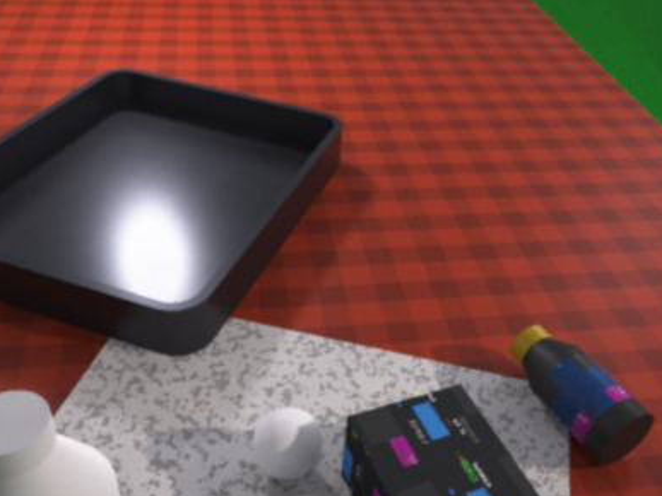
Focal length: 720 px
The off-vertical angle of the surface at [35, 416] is 90 degrees.
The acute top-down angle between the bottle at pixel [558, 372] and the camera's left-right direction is 62 degrees.
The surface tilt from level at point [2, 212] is 0 degrees.
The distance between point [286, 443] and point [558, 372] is 19.0 cm.
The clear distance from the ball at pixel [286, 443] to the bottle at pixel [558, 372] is 15.4 cm.
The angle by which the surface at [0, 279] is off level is 90 degrees.
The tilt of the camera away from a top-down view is 53 degrees.
